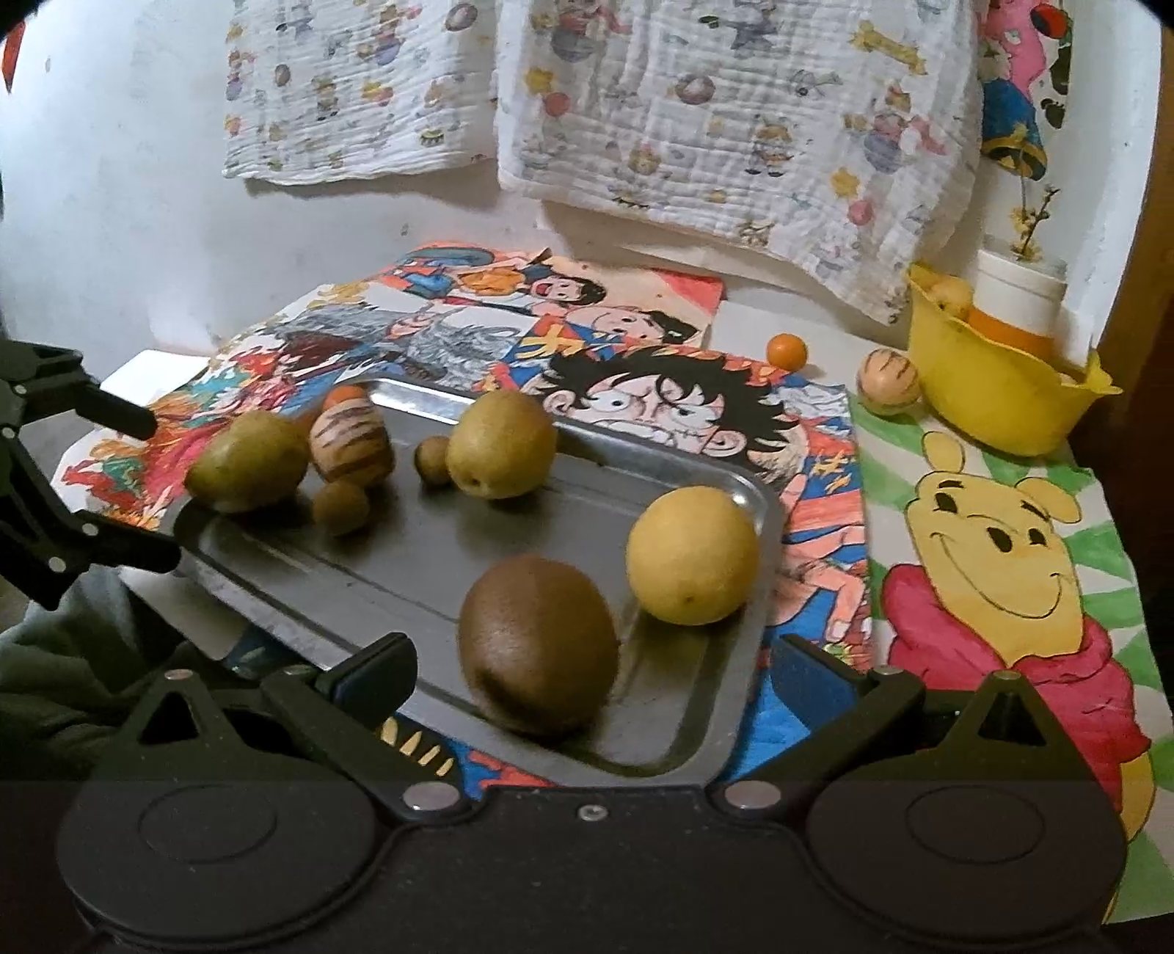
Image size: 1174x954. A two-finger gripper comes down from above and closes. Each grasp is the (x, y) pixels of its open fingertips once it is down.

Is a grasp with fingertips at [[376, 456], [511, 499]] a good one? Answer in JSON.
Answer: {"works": false, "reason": "blocked"}

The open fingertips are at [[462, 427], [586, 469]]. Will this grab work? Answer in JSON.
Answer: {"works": true}

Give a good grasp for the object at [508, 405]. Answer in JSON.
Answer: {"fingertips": [[429, 467], [575, 459]]}

